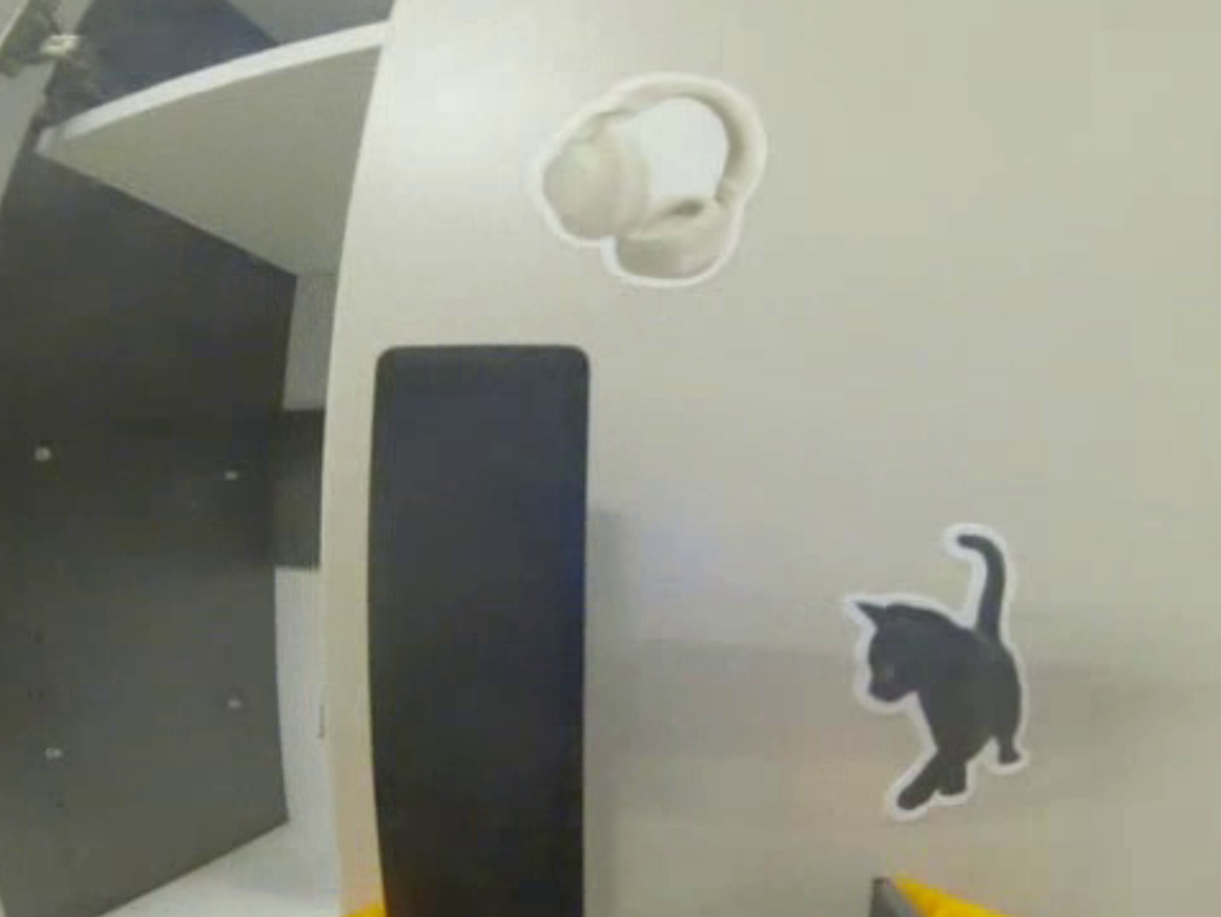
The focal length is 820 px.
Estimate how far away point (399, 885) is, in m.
0.117
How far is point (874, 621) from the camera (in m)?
0.153
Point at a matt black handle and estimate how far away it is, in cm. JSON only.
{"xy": [476, 409], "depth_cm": 11.9}
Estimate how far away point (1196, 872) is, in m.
0.148
